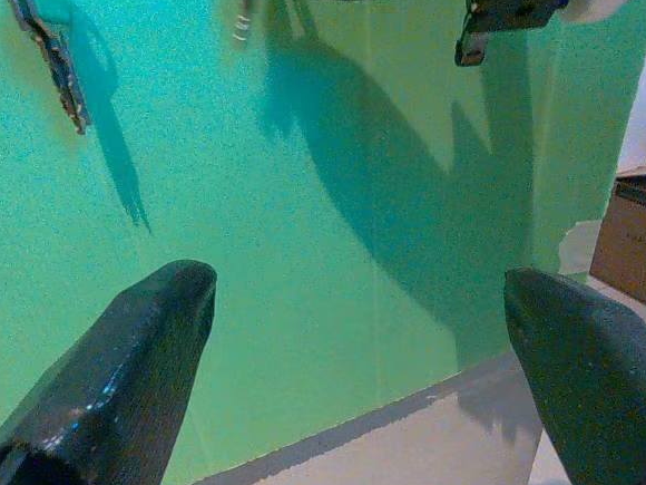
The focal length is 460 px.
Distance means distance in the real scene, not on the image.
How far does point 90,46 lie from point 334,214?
0.14 meters

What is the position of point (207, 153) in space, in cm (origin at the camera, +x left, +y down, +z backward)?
(5.2, -4.0, -20.6)

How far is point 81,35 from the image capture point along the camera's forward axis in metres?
0.17

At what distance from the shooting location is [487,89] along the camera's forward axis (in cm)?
25.1

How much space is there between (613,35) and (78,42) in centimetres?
28.6

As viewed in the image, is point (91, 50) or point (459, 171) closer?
point (91, 50)

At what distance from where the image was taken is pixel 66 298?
0.21 m

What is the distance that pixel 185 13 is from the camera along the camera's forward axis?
0.588ft

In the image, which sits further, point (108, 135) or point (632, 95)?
point (632, 95)

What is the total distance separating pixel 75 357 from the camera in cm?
6.3

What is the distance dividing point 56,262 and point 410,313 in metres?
0.21

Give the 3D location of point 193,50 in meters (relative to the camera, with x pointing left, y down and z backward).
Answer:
(0.053, -0.078, -0.186)

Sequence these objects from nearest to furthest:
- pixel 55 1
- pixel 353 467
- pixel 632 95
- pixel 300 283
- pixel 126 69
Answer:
pixel 55 1 < pixel 126 69 < pixel 300 283 < pixel 632 95 < pixel 353 467

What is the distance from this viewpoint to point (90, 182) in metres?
0.19

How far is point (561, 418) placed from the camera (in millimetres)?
78

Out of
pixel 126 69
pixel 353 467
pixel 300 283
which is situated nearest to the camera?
pixel 126 69

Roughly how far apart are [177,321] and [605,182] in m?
0.34

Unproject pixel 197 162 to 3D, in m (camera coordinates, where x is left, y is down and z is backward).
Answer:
(0.057, -0.036, -0.206)

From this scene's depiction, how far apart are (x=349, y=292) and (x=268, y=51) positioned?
143 mm

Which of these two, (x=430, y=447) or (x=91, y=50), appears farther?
(x=430, y=447)

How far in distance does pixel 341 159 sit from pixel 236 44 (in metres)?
0.08

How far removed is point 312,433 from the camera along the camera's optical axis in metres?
0.32

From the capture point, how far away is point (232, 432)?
0.945 ft
